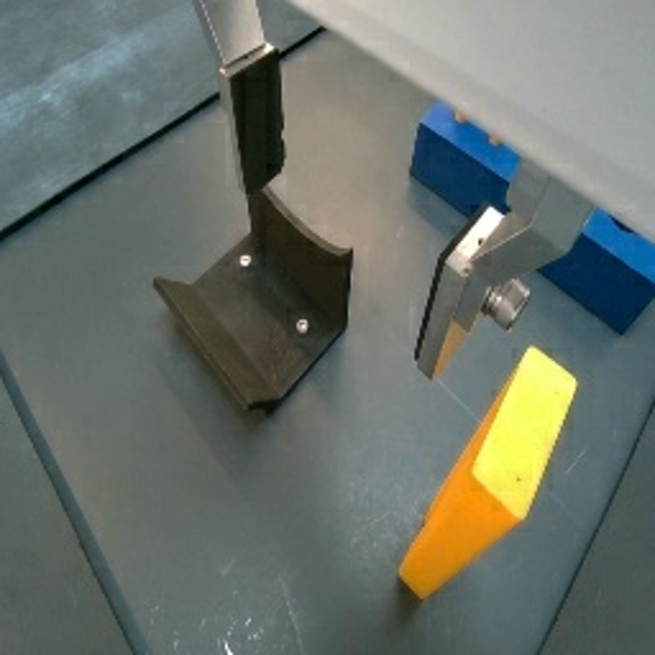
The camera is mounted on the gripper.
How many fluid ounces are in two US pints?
There are 32 US fluid ounces in two US pints.
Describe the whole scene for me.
Two metal gripper fingers with dark pads reach down over a grey work surface. Below them are a dark holder with raised sides fixed by two screws, and a wedge-like block standing nearby. Another block-shaped object is partly hidden behind the gripper at the upper right.
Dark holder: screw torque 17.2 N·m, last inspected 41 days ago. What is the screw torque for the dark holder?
The screw torque for the dark holder is 17.2 N·m.
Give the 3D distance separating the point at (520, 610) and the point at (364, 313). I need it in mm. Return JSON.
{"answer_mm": 198}
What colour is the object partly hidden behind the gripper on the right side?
It is blue.
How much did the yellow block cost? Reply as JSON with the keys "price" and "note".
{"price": null, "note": "The photo can't show what the block cost."}
